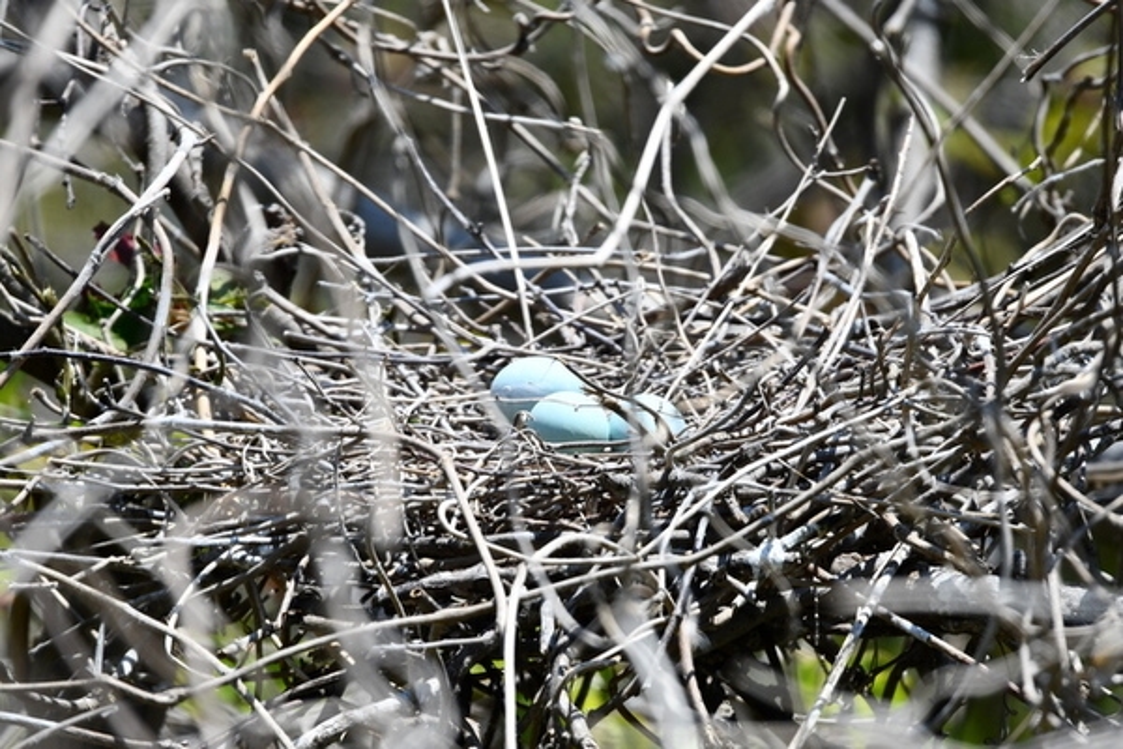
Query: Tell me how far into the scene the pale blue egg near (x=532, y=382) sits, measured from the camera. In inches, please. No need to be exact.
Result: 38 in.
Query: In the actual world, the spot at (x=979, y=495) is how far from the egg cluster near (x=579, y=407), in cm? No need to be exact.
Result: 19 cm.
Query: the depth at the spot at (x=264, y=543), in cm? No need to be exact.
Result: 88 cm.
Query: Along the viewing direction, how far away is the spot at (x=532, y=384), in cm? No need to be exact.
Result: 97 cm.
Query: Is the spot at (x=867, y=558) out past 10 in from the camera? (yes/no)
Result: Yes.
